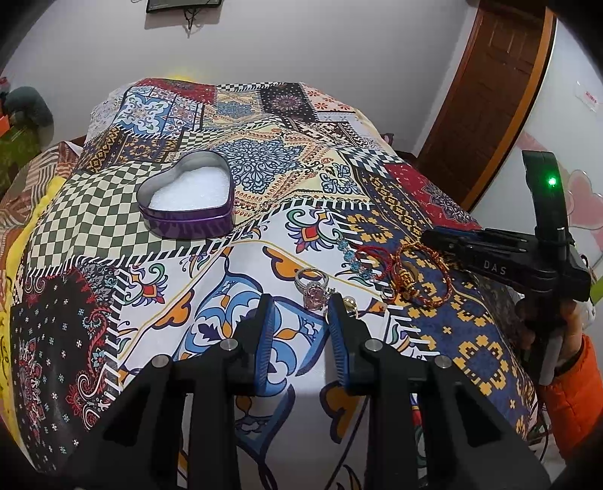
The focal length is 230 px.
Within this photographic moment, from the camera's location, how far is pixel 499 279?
0.117m

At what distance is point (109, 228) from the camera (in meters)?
0.179

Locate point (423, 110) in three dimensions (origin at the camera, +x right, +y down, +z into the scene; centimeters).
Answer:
(110.7, -121.0, 165.0)

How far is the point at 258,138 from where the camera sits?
33.2 centimetres

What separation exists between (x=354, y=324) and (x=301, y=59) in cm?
152.5

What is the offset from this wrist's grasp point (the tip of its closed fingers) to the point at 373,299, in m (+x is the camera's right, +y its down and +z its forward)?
(0.046, 0.002, 0.011)

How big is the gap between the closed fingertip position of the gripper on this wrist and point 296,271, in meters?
0.025

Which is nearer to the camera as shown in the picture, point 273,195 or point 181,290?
point 181,290

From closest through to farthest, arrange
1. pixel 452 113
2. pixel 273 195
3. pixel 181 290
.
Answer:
pixel 181 290
pixel 273 195
pixel 452 113

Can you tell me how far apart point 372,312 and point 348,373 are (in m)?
0.077

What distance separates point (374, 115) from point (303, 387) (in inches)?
76.32

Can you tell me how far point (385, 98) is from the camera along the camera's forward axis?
4.868 feet

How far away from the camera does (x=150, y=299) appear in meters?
0.146

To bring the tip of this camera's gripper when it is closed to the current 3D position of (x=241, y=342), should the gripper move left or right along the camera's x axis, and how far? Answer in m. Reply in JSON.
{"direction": "left", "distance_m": 0.022}

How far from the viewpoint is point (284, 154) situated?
0.292 m

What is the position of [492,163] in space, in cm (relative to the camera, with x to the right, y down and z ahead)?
(96.2, -40.0, 82.4)

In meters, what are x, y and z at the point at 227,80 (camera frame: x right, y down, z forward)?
(-0.433, -0.945, 1.053)

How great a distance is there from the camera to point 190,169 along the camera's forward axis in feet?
0.714

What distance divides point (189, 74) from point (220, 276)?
1.358 meters

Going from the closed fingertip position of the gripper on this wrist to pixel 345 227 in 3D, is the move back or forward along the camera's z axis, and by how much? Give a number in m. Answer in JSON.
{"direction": "forward", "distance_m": 0.057}

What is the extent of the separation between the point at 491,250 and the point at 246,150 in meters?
0.302

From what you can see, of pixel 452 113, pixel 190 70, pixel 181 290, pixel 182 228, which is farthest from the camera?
pixel 452 113

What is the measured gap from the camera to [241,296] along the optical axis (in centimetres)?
13.1

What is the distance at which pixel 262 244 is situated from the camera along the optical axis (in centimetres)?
16.2

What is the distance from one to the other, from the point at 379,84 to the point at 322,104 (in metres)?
1.192

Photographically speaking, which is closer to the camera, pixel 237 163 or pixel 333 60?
pixel 237 163

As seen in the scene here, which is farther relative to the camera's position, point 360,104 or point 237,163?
point 360,104
